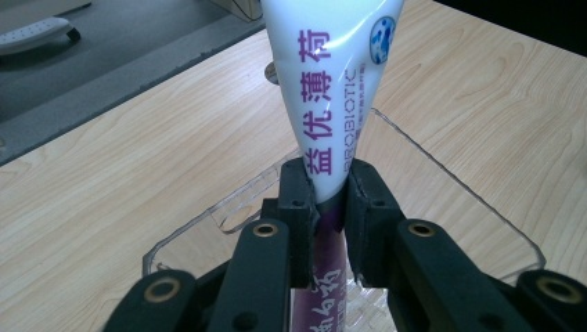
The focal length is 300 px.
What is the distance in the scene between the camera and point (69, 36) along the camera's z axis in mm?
1453

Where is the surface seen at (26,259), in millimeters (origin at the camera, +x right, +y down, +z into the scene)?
(-195, 68, 218)

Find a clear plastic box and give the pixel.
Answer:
(485, 208)

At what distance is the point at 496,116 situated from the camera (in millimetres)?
283

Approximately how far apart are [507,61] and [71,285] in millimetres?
456

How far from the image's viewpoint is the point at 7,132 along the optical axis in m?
1.112

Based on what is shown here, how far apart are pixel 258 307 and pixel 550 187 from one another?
0.281m

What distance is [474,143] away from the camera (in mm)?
265

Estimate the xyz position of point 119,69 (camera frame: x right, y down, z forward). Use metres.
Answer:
(-0.762, -0.422, 1.306)

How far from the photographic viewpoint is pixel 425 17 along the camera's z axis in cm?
38.8

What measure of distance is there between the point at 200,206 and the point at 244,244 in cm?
18.3

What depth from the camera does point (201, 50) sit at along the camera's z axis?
4.485 feet

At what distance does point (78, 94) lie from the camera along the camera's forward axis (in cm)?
122.0

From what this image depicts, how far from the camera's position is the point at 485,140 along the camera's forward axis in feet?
0.874

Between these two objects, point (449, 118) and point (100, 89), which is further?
point (100, 89)

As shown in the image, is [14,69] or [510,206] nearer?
[510,206]

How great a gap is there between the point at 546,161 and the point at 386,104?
14.1cm
